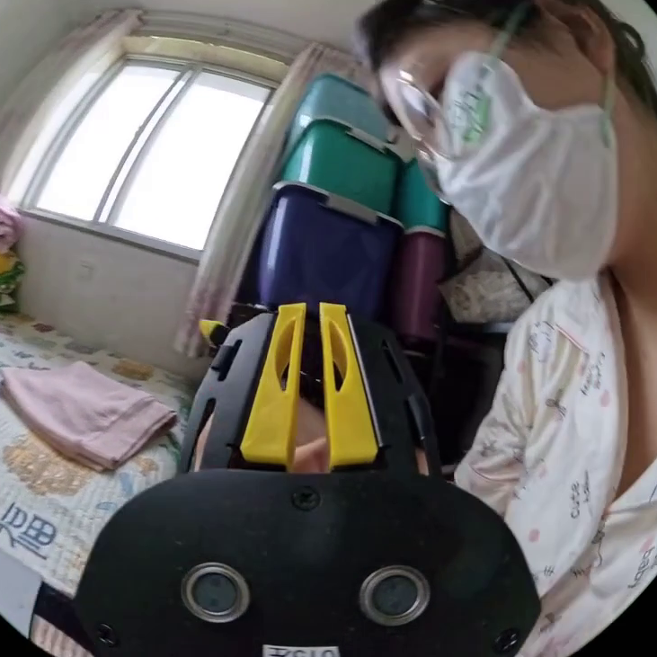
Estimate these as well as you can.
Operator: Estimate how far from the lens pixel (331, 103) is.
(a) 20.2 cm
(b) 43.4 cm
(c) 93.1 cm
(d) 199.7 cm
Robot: c
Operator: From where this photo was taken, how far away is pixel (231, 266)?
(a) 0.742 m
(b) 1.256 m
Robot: b
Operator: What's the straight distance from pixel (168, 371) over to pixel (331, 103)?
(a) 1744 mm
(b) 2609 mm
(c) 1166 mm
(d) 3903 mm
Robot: a
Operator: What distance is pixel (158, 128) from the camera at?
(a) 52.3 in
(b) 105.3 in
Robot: a
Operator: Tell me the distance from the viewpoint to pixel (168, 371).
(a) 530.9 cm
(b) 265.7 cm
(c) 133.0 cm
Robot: c
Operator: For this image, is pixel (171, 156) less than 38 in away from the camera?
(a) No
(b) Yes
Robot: a
